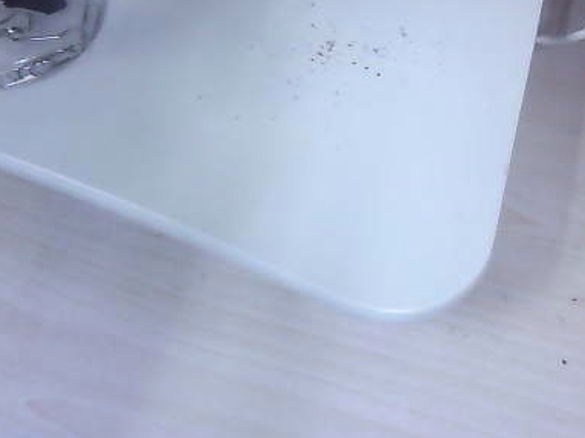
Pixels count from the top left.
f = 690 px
The distance between the lens and pixel (x=141, y=86) is 332 millimetres.
From the viewpoint of this photo, pixel (x=478, y=347) is 345 millimetres away.
The range from the camera to pixel (x=321, y=66) is 337 millimetres.
Measured from the camera, pixel (x=379, y=220) is 307 millimetres away.
